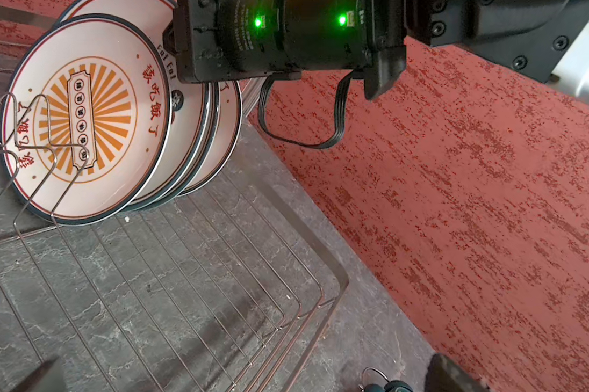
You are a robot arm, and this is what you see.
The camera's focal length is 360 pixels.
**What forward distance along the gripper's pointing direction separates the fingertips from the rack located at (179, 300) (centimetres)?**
22.0 cm

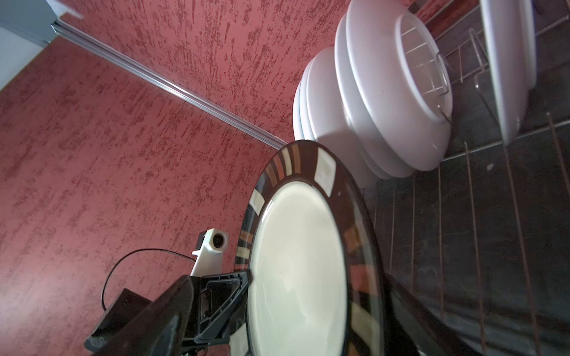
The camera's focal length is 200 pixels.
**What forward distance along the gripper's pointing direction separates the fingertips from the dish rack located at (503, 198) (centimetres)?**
10.4 cm

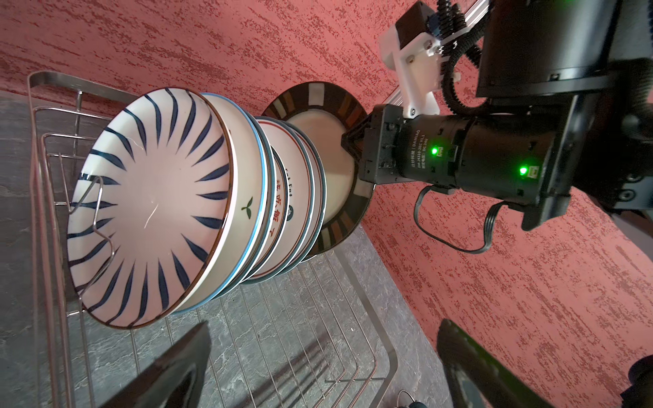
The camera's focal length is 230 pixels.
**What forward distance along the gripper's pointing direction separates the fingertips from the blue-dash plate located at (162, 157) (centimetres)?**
15.6 cm

